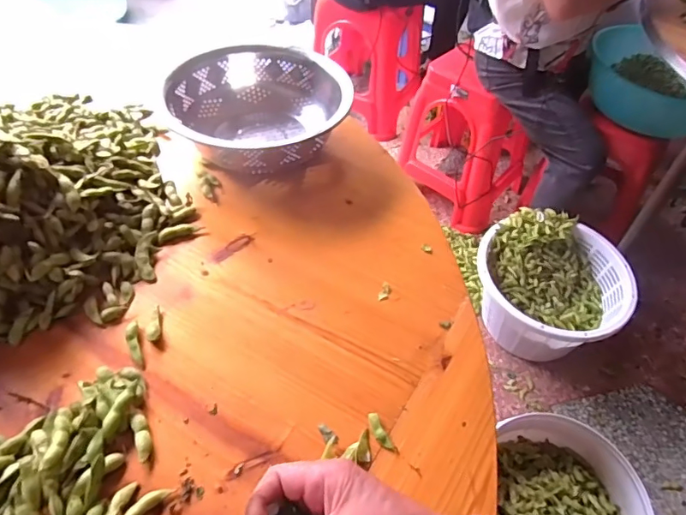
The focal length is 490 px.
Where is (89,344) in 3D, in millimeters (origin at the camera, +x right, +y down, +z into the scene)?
(-239, 82, 493)

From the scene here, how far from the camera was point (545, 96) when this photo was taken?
127.9cm

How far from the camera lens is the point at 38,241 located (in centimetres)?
51.5

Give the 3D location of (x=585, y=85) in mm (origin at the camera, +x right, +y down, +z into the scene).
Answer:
(699, -495, 1363)

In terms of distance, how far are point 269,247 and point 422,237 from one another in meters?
0.181

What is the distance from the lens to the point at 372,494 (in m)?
0.326

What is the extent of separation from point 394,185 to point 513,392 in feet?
2.864

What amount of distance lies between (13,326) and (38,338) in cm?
2.6

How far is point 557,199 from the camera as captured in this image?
1402mm

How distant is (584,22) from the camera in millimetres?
1150

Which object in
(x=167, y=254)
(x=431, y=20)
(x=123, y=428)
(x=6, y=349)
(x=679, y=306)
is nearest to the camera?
(x=123, y=428)

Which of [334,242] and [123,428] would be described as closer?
[123,428]

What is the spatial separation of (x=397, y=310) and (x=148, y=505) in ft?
0.908

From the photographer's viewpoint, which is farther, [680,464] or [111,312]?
[680,464]

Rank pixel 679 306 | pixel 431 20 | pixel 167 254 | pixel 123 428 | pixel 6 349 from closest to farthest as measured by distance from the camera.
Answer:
pixel 123 428, pixel 6 349, pixel 167 254, pixel 679 306, pixel 431 20

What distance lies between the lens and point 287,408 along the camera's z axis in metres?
0.450

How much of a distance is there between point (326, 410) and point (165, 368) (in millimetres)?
155

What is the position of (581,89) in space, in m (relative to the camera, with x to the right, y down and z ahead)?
(0.697, -0.489, 1.379)

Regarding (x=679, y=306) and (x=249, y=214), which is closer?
(x=249, y=214)

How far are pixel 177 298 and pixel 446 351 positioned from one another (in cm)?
28.0

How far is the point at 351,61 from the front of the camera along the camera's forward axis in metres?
2.231

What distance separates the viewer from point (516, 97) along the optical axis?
129.5 centimetres

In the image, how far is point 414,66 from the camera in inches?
81.94
